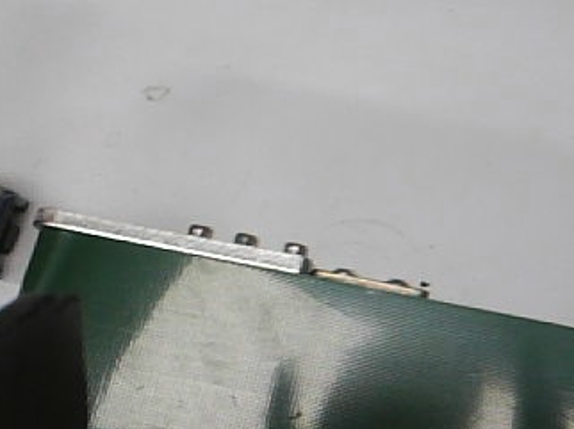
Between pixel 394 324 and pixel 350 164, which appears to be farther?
pixel 350 164

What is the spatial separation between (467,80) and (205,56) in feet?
0.33

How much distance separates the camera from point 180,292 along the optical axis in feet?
0.80

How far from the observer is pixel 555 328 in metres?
0.23

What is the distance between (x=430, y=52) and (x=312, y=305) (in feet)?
0.43

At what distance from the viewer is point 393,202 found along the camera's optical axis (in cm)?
31.0

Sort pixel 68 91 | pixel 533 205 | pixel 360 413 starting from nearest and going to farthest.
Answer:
pixel 360 413
pixel 533 205
pixel 68 91

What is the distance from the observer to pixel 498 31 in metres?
0.32

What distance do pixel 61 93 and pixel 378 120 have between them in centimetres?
11.9

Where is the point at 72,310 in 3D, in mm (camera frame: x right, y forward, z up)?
(-23, 101, -10)

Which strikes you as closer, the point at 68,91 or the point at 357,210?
the point at 357,210

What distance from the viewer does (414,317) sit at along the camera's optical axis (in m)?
0.23

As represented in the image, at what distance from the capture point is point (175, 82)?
33.2 cm

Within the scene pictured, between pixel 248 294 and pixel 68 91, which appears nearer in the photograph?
pixel 248 294

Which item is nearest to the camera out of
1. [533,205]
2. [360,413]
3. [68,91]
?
[360,413]

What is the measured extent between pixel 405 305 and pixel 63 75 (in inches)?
6.83

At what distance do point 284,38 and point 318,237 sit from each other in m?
0.08

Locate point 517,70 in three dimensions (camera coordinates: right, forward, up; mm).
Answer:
(86, 317, 54)

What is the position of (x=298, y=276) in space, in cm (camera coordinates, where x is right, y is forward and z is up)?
(0.3, 23.9, -1.7)

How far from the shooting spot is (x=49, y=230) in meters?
0.25

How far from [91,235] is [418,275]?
0.371 ft

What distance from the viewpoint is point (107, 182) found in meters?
0.33

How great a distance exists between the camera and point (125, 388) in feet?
0.78
